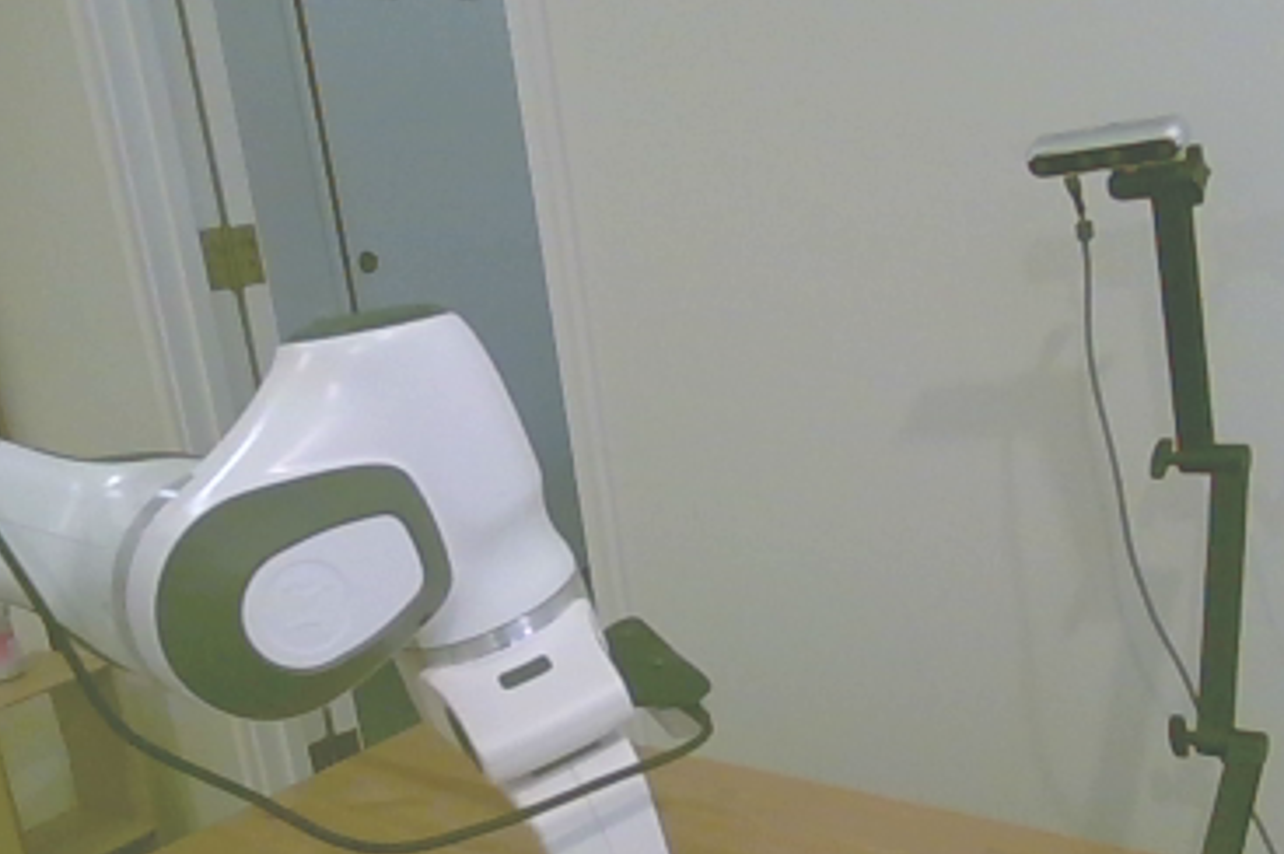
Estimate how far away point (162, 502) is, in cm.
51.1
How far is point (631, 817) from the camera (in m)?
0.534
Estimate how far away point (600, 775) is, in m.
0.533
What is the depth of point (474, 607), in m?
0.551
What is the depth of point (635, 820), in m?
0.535
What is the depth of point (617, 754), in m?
0.537
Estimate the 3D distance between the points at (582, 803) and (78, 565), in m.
0.224
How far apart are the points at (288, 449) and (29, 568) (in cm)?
13.3
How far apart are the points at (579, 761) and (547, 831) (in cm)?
2.9
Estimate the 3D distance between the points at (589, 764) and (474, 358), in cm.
16.6
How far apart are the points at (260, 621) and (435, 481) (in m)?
0.089
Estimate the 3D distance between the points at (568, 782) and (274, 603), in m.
0.132
